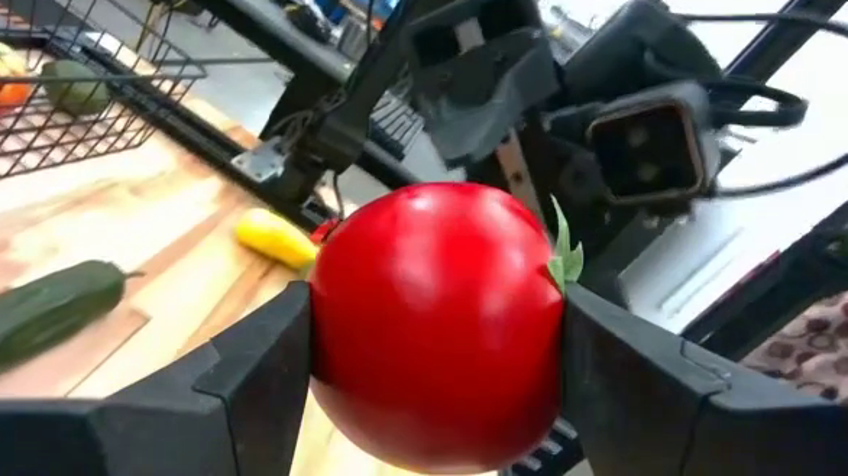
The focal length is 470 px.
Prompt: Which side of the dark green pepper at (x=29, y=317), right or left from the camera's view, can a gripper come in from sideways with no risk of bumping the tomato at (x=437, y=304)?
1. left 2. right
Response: 1

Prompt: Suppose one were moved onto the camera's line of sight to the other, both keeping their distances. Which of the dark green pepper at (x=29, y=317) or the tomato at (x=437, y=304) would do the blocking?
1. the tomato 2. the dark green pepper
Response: 1

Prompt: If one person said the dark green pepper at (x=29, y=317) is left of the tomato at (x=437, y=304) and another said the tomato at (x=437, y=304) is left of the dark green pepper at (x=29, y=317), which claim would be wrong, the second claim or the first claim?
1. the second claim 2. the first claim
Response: 1

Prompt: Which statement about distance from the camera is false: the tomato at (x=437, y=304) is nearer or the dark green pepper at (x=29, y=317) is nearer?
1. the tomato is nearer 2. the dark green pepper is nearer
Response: 2

